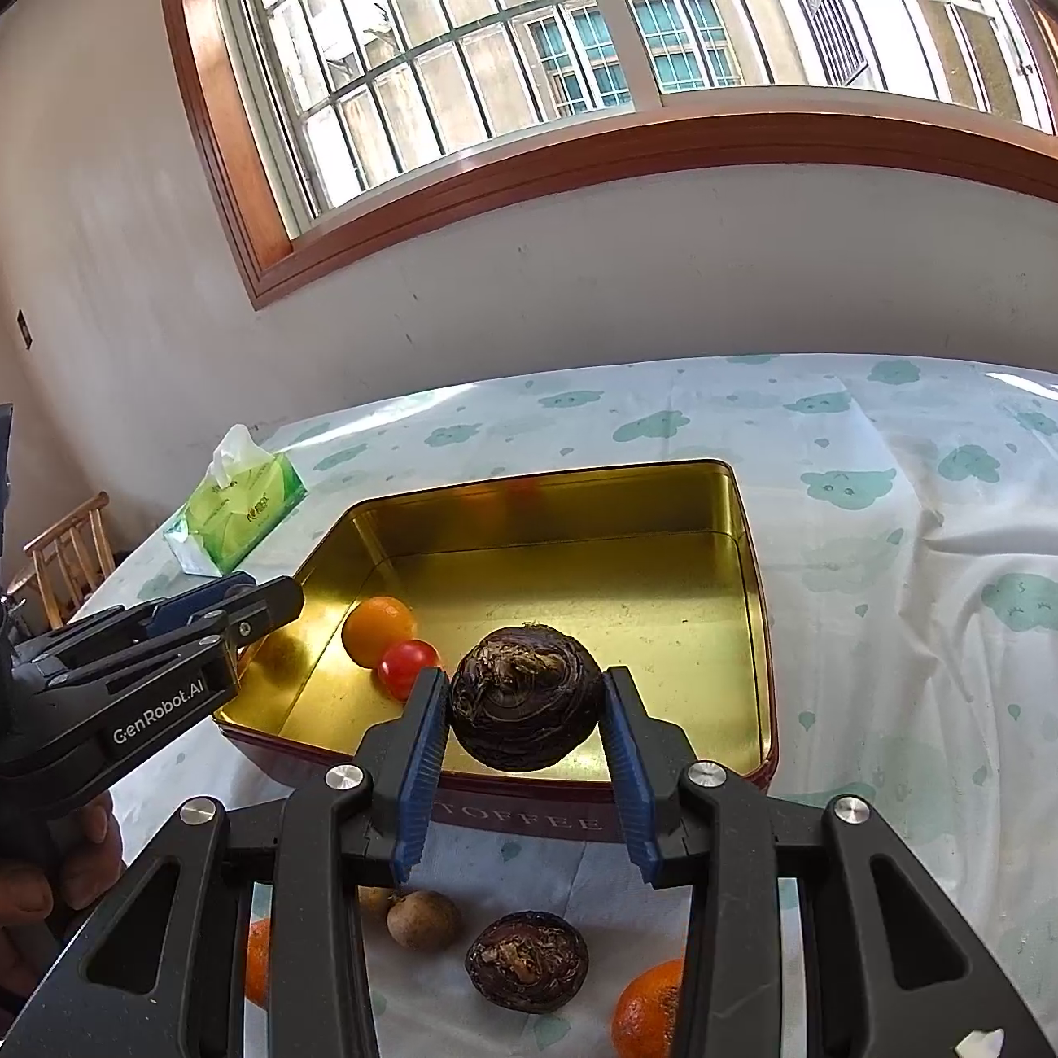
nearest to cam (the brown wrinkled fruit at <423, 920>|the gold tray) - The brown wrinkled fruit.
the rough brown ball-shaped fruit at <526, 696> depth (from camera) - 10.5 cm.
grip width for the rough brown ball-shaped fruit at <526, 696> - 3.6 cm.
